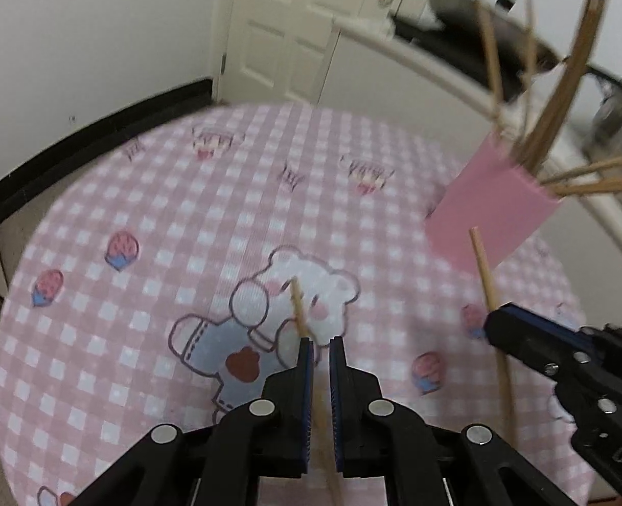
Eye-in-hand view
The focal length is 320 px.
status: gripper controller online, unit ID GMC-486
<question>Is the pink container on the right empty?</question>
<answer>No, it has wooden sticks in it.</answer>
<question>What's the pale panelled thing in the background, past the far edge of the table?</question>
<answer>A door</answer>
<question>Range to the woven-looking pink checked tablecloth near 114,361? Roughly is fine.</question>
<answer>152 millimetres</answer>
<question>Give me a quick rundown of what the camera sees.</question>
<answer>A black gripper is over a round table with a pink and white checked cover printed with cartoon characters. A pink cup of thin wooden sticks is tilted on the right, and more sticks are near the gripper. Behind the table are a pale door, a white wall with a black baseboard, and a counter with some dark items on it.</answer>
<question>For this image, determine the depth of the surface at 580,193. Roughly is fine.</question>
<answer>166 millimetres</answer>
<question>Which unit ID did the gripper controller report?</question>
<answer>The gripper controller reported unit ID GMC-486.</answer>
